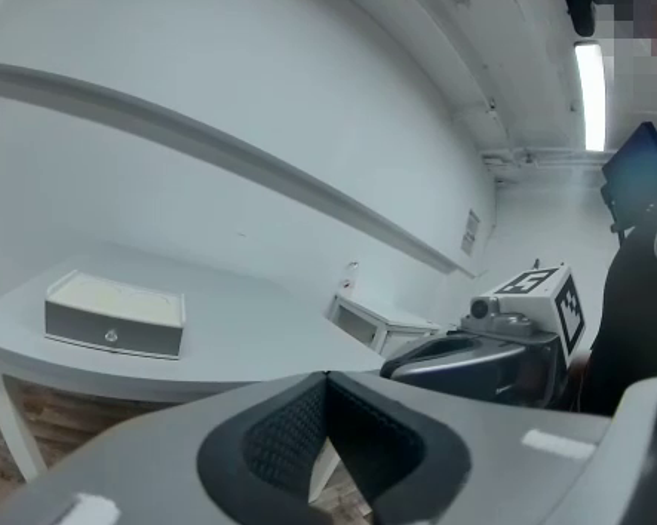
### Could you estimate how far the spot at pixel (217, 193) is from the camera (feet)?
3.7 feet

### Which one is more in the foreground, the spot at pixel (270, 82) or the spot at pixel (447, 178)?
the spot at pixel (270, 82)

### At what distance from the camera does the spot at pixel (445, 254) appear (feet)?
7.5 feet

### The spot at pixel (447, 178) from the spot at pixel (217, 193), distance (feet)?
6.9 feet

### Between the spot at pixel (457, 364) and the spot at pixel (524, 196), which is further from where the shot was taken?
the spot at pixel (524, 196)

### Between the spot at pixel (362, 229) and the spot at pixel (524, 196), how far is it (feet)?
9.4 feet

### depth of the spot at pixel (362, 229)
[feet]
5.6 feet

